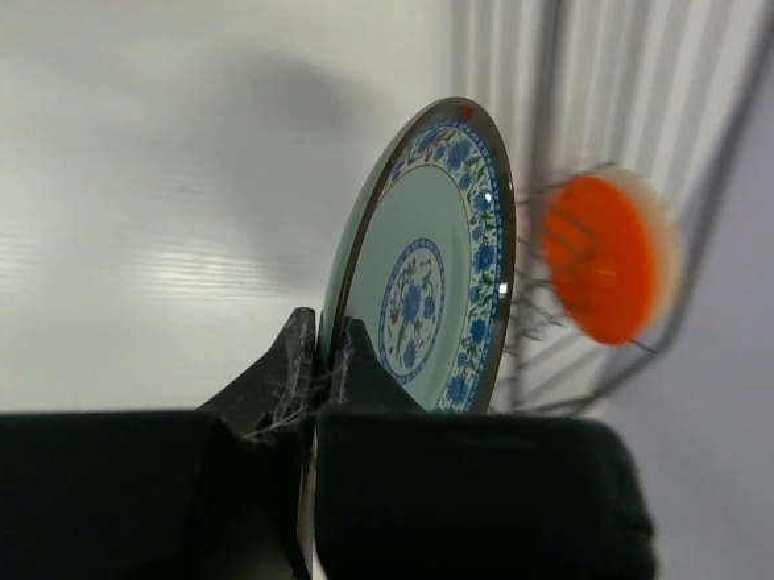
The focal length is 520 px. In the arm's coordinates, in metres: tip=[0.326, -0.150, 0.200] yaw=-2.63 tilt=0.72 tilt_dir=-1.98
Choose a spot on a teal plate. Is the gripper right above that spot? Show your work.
Teal plate: at (426, 249)
Where the gripper would land: (149, 171)
Error right in the picture ≈ 0.057 m
Error up in the picture ≈ 0.000 m
Picture right, in the arm's axes = (cos(yaw), sin(yaw)) = (cos(-2.63), sin(-2.63)) = (-0.872, -0.490)
Picture up, in the arm's axes = (-sin(yaw), cos(yaw)) = (0.490, -0.872)
Move = error right * picture right + error up * picture up = 0.057 * (-0.872, -0.490) + 0.000 * (0.490, -0.872) = (-0.050, -0.028) m
New position = tip + move = (0.326, -0.150) + (-0.050, -0.028) = (0.276, -0.178) m
Length of the move = sqrt((-0.050)^2 + (-0.028)^2) = 0.057 m
Lined up (within 0.02 m)? 0.057 >= 0.02, so no
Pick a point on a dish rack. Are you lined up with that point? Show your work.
Dish rack: at (605, 56)
Where the gripper would land: (149, 171)
Error right in the picture ≈ 0.403 m
Error up in the picture ≈ 0.044 m
Picture right, in the arm's axes = (cos(yaw), sin(yaw)) = (cos(-2.63), sin(-2.63)) = (-0.872, -0.490)
Picture up, in the arm's axes = (-sin(yaw), cos(yaw)) = (0.490, -0.872)
Move = error right * picture right + error up * picture up = 0.403 * (-0.872, -0.490) + 0.044 * (0.490, -0.872) = (-0.330, -0.236) m
New position = tip + move = (0.326, -0.150) + (-0.330, -0.236) = (-0.004, -0.386) m
Length of the move = sqrt((-0.330)^2 + (-0.236)^2) = 0.406 m
Lined up (within 0.02 m)? 0.406 >= 0.02, so no
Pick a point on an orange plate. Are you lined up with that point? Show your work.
Orange plate: at (596, 243)
Where the gripper would land: (149, 171)
Error right in the picture ≈ 0.318 m
Error up in the picture ≈ -0.090 m
Picture right, in the arm's axes = (cos(yaw), sin(yaw)) = (cos(-2.63), sin(-2.63)) = (-0.872, -0.490)
Picture up, in the arm's axes = (-sin(yaw), cos(yaw)) = (0.490, -0.872)
Move = error right * picture right + error up * picture up = 0.318 * (-0.872, -0.490) + (-0.090) * (0.490, -0.872) = (-0.321, -0.077) m
New position = tip + move = (0.326, -0.150) + (-0.321, -0.077) = (0.005, -0.227) m
Length of the move = sqrt((-0.321)^2 + (-0.077)^2) = 0.330 m
Lined up (within 0.02 m)? 0.330 >= 0.02, so no
